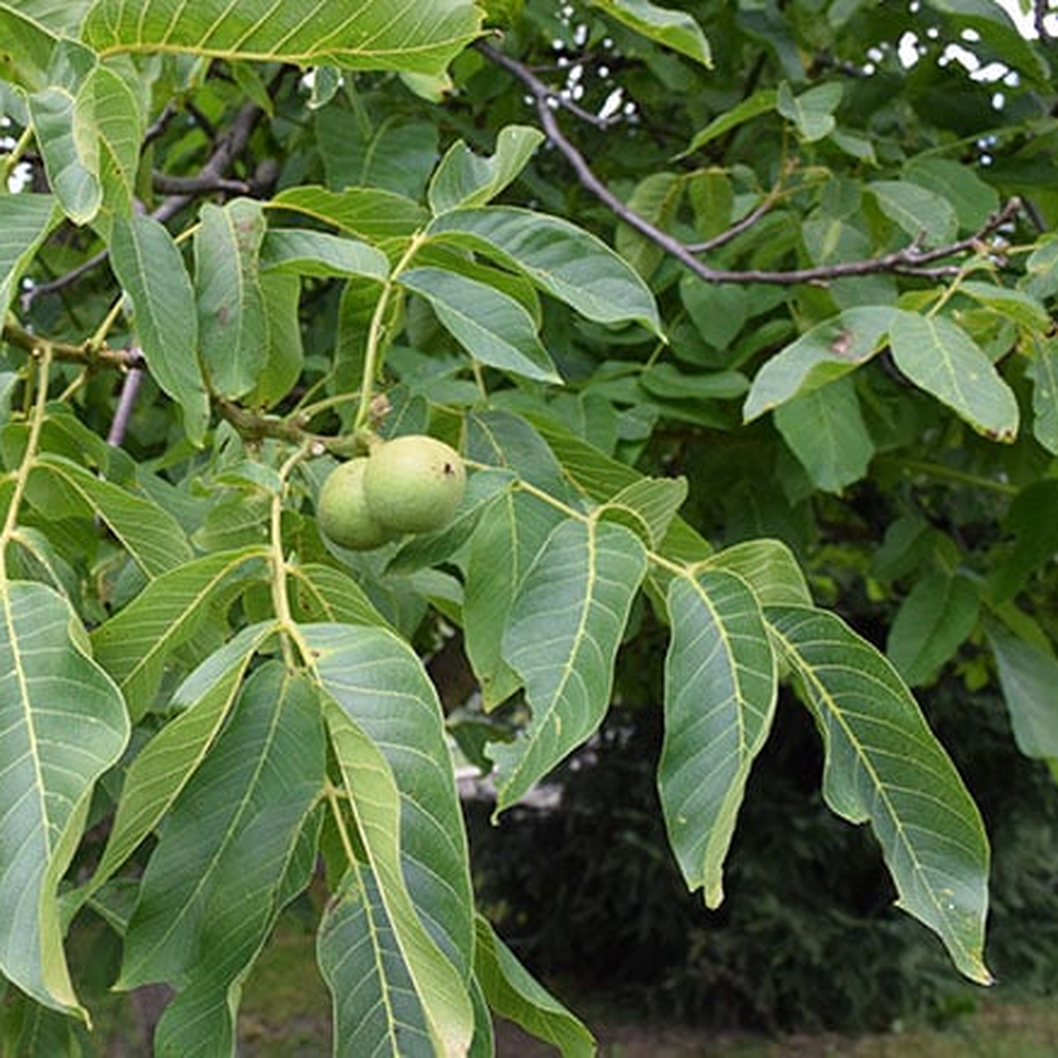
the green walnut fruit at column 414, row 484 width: 43 mm.
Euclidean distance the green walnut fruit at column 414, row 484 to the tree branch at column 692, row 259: 544 mm.
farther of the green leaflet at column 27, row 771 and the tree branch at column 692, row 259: The tree branch.
